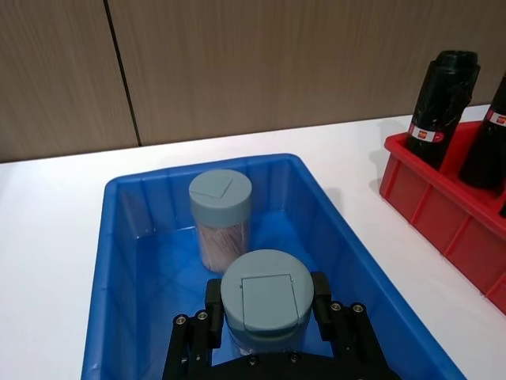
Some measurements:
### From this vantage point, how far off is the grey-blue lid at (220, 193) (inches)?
9

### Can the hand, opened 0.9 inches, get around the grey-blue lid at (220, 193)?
No.

